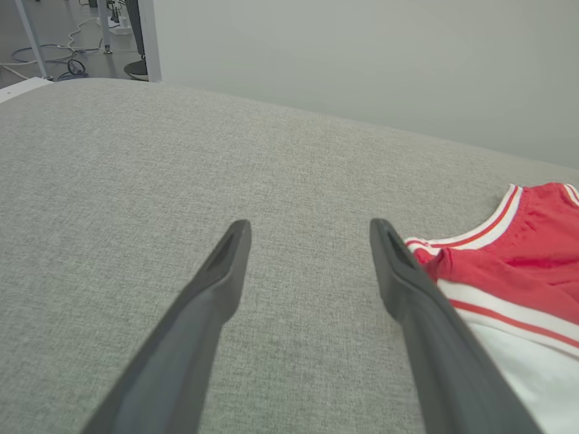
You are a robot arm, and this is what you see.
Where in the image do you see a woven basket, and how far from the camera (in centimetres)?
I can't find the woven basket in this picture.

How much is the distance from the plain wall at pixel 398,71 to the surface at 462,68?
Around 11.2cm.

